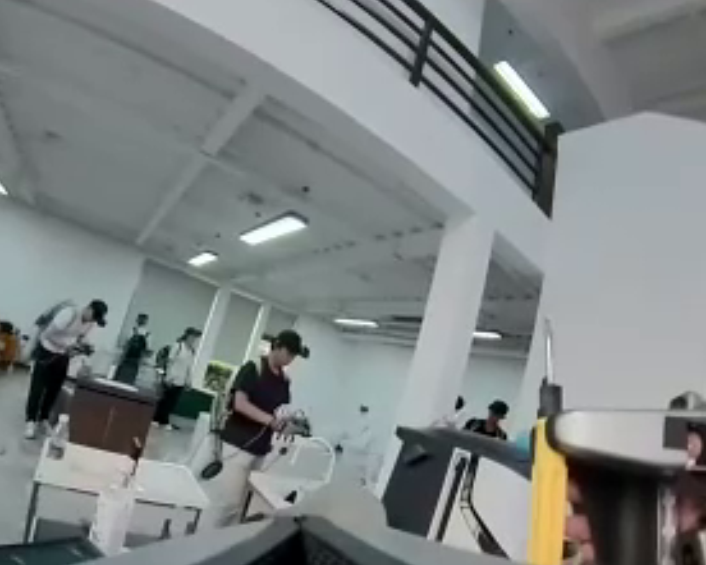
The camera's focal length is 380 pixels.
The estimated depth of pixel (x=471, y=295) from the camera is eight feet.
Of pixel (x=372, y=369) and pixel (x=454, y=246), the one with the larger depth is pixel (x=372, y=369).
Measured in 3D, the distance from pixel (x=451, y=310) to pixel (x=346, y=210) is five feet.
